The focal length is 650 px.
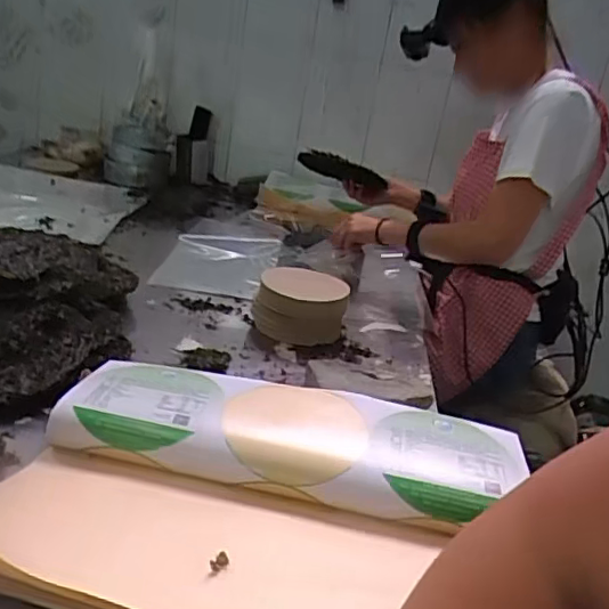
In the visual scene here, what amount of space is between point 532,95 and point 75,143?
1.453 metres

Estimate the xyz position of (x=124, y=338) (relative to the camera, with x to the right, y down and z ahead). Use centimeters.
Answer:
(-25.5, 4.8, 91.7)

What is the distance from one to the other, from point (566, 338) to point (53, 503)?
109.3 cm

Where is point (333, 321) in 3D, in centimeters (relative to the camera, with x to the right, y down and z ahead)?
(4.7, 2.7, 103.9)

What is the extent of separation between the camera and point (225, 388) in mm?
748

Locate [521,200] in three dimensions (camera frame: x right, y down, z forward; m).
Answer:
(0.351, -0.168, 1.044)

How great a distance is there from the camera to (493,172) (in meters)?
1.169

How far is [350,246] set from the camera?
1244 mm

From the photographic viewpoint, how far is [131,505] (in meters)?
0.588

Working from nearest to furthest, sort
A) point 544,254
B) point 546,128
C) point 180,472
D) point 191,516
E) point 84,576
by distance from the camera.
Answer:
point 84,576 < point 191,516 < point 180,472 < point 546,128 < point 544,254

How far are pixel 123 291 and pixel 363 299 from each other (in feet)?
1.495

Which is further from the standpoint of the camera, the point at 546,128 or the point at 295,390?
the point at 546,128

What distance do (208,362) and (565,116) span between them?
0.676 meters

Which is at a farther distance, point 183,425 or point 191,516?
point 183,425

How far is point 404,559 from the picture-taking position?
1.923ft

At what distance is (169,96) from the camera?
1.857 meters

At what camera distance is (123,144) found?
6.074ft

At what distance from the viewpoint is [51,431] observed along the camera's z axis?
0.673m

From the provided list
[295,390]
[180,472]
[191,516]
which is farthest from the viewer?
[295,390]

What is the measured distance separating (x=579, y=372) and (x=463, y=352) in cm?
26.6

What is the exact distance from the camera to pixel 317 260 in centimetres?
124.7

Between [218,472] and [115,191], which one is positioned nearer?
[218,472]

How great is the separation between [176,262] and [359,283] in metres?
0.349
